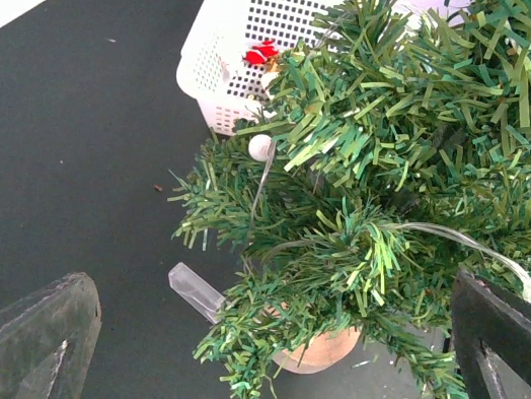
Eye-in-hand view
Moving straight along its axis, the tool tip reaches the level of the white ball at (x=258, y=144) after 0.14 m.
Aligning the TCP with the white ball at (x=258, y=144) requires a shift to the left.
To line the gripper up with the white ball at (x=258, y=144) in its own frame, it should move 0.01 m left and 0.02 m down.
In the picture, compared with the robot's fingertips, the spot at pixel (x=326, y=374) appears lower.
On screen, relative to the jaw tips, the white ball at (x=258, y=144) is higher.
